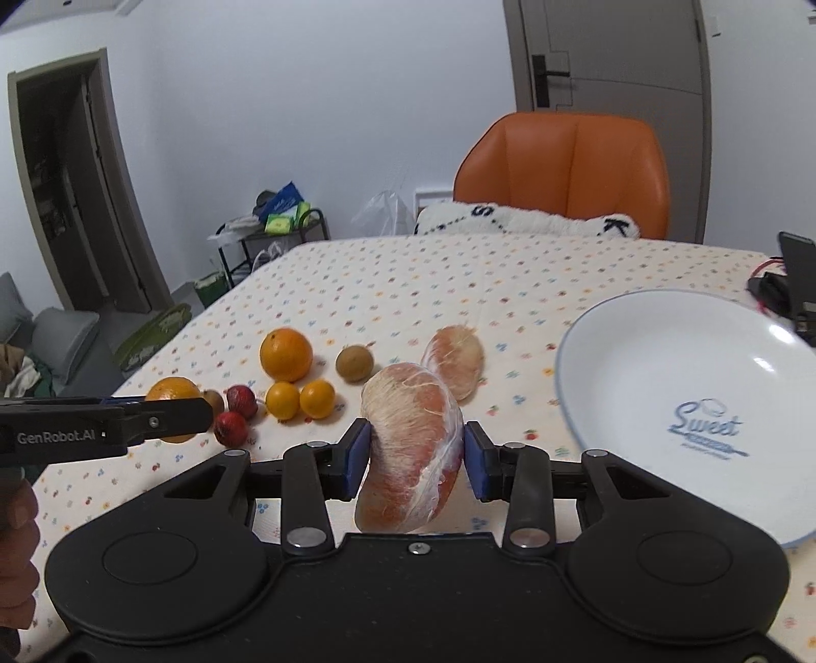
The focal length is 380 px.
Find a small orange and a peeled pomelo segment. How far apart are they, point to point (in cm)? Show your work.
Small orange: pixel (284, 353), depth: about 26.2 cm
Peeled pomelo segment: pixel (454, 355), depth: about 25.1 cm
Offset across the image: about 12.0 cm
Depth offset = 26.2 - 25.1 = 1.1 cm
Straight-line distance = sqrt(offset across the image^2 + depth offset^2) = sqrt(12.0^2 + 1.1^2) = 12.1 cm
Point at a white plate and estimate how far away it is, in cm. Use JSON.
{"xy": [692, 387], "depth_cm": 20.1}
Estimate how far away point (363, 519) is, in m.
0.118
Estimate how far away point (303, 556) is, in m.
0.052
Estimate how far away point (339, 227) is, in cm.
189.6
